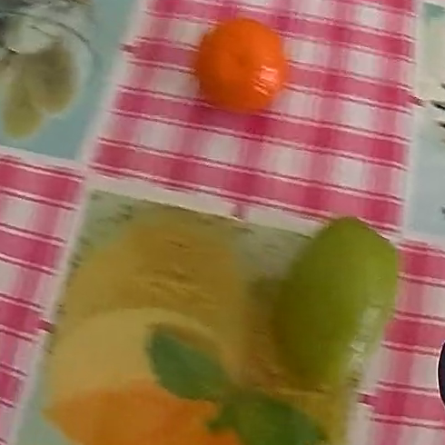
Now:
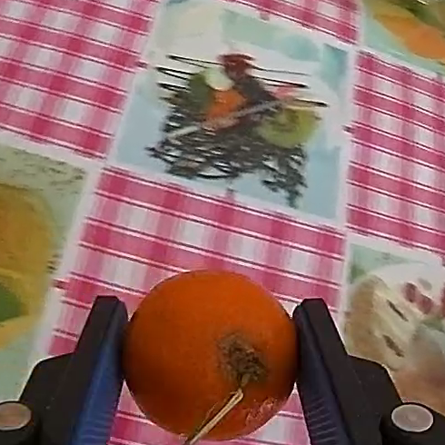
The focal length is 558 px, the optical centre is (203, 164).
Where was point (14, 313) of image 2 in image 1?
[314, 441]
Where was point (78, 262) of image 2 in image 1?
[386, 369]
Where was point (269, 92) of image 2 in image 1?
out of view
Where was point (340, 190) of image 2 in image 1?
out of view
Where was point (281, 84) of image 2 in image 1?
out of view
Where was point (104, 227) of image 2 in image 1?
[412, 320]
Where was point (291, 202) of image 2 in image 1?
out of view
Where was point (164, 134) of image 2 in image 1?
out of view
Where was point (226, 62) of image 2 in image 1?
out of view
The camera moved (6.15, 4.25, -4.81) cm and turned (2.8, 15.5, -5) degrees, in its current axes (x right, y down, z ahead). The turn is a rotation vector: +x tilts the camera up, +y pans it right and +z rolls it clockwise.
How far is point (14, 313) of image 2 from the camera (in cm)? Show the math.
Match in image 1: (314, 441)
Lens distortion: too large to triangulate
Depth by eye ≈ 21.8 cm
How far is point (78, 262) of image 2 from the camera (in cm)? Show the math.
Match in image 1: (386, 369)
Lens distortion: too large to triangulate
Depth by eye ≈ 23.6 cm
